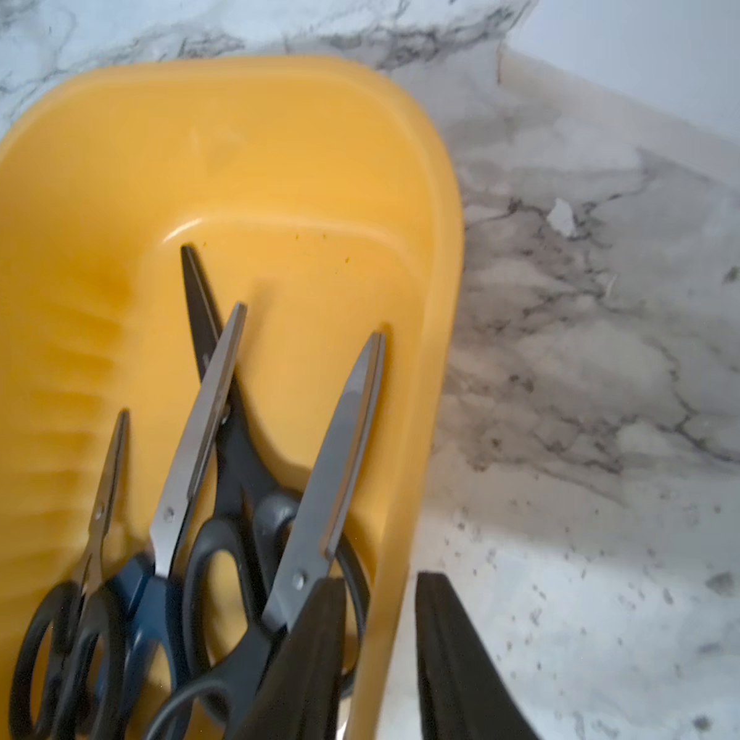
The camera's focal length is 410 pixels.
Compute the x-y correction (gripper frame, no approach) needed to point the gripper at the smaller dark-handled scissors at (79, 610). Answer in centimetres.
The in-plane displacement from the gripper axis to the smaller dark-handled scissors at (79, 610) amounts to 10.7 centimeters to the left and 5.5 centimeters down.

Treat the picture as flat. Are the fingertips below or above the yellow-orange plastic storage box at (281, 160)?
In the picture, the fingertips are below the yellow-orange plastic storage box at (281, 160).

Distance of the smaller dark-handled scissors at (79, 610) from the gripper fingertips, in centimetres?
The gap is 12.6 centimeters.

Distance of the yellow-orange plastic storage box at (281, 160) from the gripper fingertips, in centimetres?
The gap is 13.3 centimeters.

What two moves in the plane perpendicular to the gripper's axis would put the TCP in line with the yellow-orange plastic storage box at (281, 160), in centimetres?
Move 3.2 centimeters to the left and 8.3 centimeters up.

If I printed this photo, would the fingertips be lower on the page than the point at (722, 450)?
Yes.

